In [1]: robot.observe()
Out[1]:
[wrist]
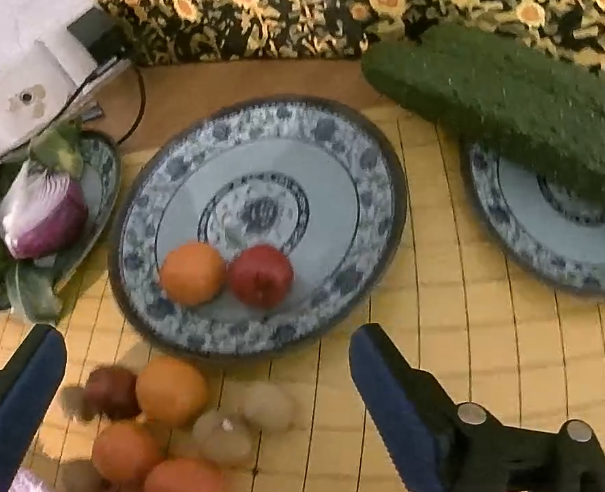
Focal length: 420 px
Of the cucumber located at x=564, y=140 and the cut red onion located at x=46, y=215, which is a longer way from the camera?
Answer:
the cut red onion
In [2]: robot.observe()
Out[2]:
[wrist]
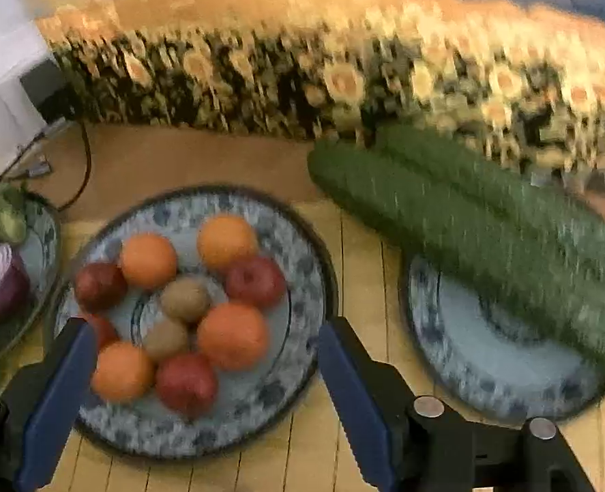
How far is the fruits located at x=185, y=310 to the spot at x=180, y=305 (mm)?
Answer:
It comes to 4 millimeters.
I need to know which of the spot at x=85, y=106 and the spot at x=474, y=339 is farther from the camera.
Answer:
The spot at x=85, y=106.
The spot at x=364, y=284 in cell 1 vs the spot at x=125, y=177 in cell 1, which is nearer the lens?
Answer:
The closer one is the spot at x=364, y=284 in cell 1.
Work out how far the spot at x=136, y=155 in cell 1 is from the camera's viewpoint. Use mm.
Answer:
It's roughly 310 millimeters from the lens.
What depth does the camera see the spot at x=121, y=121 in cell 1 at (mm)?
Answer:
The camera is 353 millimeters from the spot at x=121, y=121 in cell 1.
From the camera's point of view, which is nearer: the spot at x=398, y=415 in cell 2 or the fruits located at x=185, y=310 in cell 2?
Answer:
The spot at x=398, y=415 in cell 2.
